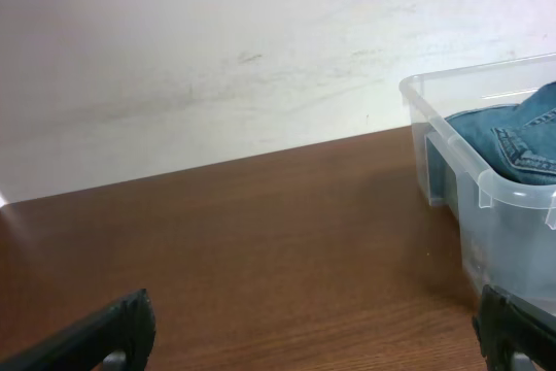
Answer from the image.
The approach depth from the fingertips to the container at (554, 237) is about 102 millimeters.
For alignment with the container at (554, 237), the direction of travel is right.
